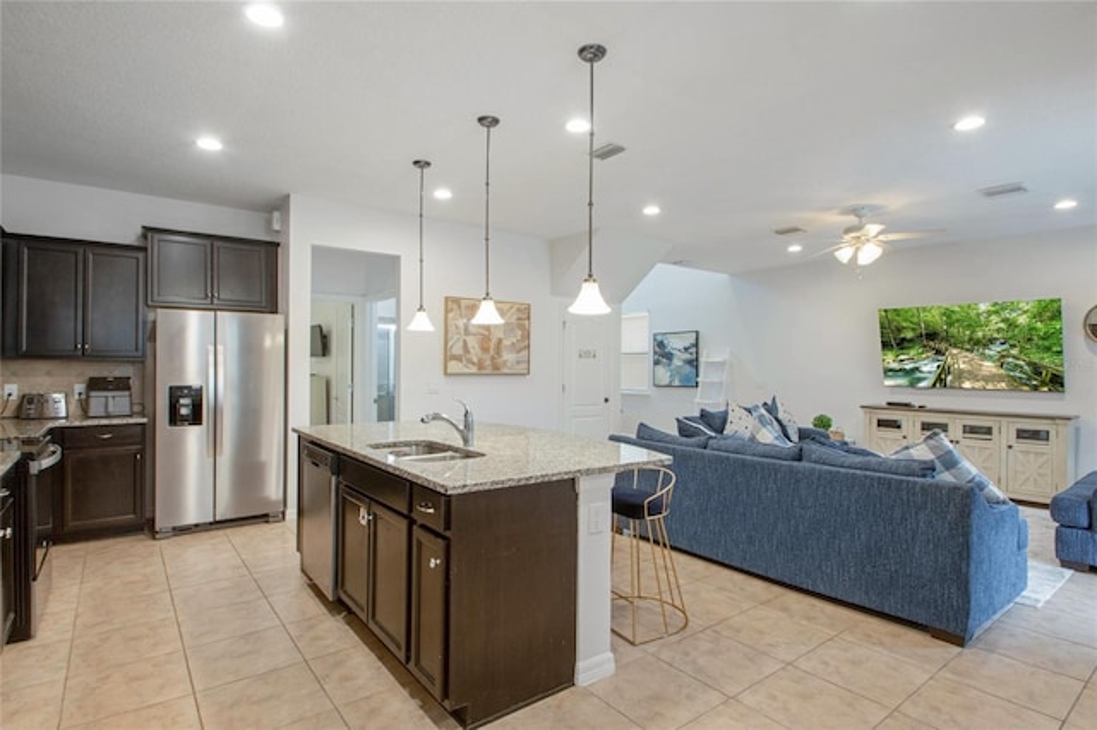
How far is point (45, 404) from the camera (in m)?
4.369
